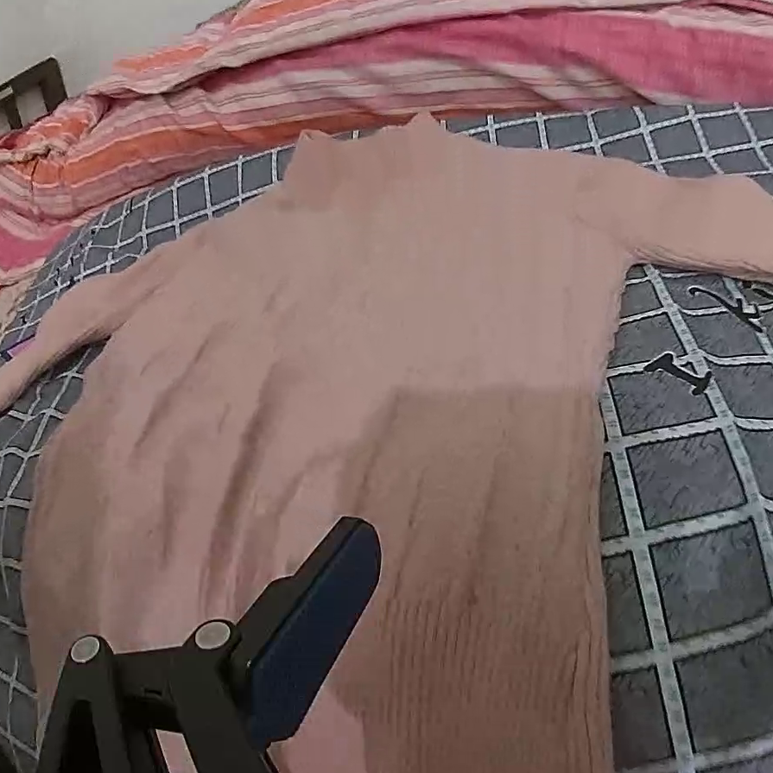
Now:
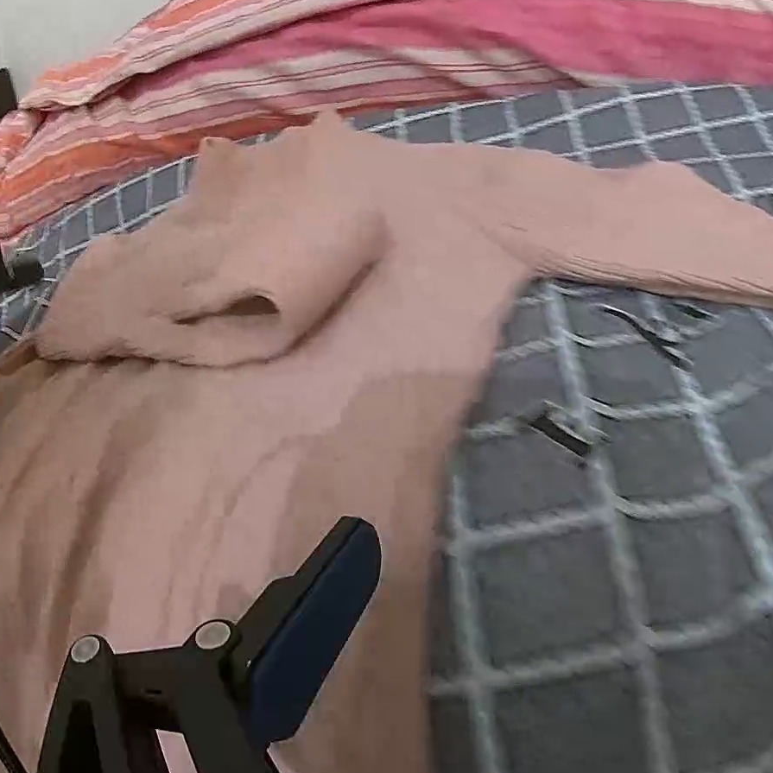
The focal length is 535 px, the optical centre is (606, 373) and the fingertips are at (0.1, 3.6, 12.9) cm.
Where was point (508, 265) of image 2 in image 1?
[612, 254]
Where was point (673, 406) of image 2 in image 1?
[757, 357]
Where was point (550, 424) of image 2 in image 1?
[673, 366]
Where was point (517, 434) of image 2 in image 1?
[649, 371]
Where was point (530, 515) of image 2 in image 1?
[666, 426]
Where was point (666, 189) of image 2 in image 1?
[732, 198]
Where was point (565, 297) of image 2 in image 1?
[665, 279]
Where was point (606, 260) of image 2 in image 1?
[692, 252]
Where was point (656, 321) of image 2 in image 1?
[738, 299]
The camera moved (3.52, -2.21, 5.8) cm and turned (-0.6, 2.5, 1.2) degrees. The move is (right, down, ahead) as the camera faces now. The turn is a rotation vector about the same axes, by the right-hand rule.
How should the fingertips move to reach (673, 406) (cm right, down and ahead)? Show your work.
Match in image 1: (757, 357)
Lens distortion: too large to triangulate
Depth ≈ 17.6 cm
Right of the camera = (x - centre x) * depth / focal length = (673 - 606) * 17.6 / 535 = 2.2 cm
Down from the camera = (y - centre y) * depth / focal length = (406 - 373) * 17.6 / 535 = 1.1 cm
From the fingertips = (right, down, depth) - fingertips = (2.2, 1.1, 17.6) - (0.1, 3.6, 12.9) = (2.1, -2.5, 4.7) cm
Between the fingers? no
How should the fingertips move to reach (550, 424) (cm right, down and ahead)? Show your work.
Match in image 1: (673, 366)
Lens distortion: small
Corrected for the turn = (673, 366) rotated by (0.6, -2.5, -1.2) degrees = (649, 359)
Parallax in x = 649 - 550 = 99 px
Pixels from centre = 649 - 606 = 43 px
Depth = (focal length * move right - pixels from centre * move ahead) / parallax = (535 * 3.52 - 43 * 5.8) / 99 = (1883.2 - 249.4) / 99 = 1633.8 / 99 = 16.5 cm
Right of the camera = (x - centre x) * depth / focal length = (550 - 606) * 16.5 / 535 = -1.7 cm
Down from the camera = (y - centre y) * depth / focal length = (424 - 373) * 16.5 / 535 = 1.6 cm
From the fingertips = (right, down, depth) - fingertips = (-1.7, 1.6, 16.5) - (0.1, 3.6, 12.9) = (-1.8, -2.0, 3.6) cm
Between the fingers? no
